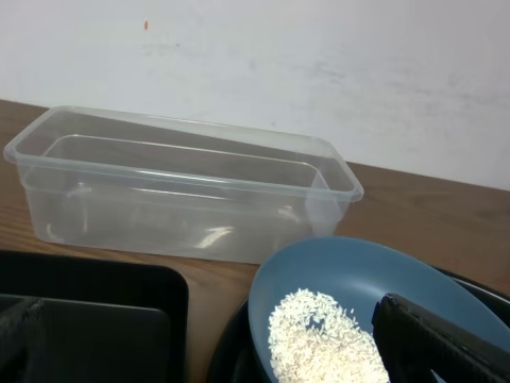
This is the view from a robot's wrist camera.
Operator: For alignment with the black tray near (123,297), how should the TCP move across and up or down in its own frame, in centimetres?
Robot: Go 7.4 centimetres to the left and 13.2 centimetres down.
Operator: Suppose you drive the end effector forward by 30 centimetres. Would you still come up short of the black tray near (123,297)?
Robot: no
